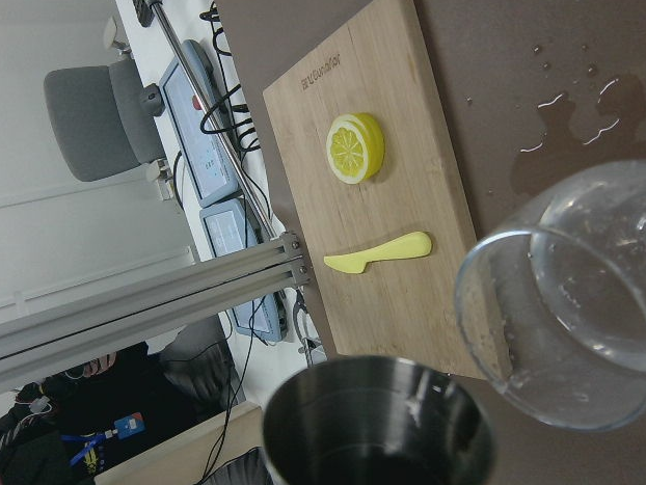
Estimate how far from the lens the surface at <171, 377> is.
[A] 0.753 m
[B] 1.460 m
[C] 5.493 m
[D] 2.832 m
[B]
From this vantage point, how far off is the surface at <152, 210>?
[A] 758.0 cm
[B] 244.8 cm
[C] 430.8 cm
[B]
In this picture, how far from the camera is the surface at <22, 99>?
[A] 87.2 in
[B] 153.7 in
[A]
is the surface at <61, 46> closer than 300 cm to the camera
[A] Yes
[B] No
[A]
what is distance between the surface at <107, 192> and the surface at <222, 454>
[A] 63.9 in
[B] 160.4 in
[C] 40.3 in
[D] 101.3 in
[A]
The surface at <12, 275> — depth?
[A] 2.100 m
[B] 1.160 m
[A]
